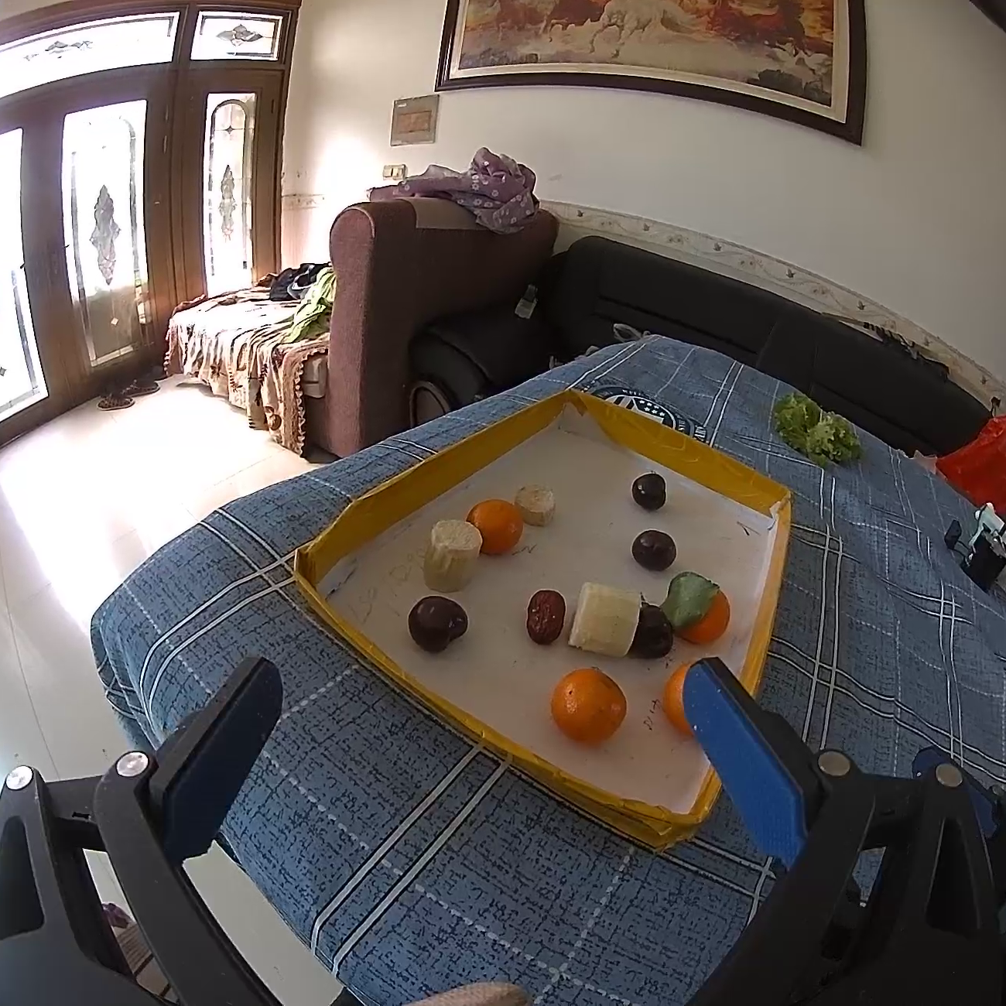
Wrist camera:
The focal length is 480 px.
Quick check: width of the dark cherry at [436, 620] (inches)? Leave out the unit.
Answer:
1.1
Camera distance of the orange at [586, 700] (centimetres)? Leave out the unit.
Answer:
18.9
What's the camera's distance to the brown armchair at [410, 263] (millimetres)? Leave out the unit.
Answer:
1218
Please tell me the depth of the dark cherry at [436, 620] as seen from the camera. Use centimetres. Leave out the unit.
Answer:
22.4
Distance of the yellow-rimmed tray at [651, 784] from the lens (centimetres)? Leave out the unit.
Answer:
18.4
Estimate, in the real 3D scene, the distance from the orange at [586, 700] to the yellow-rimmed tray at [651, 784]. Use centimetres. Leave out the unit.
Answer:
5.5
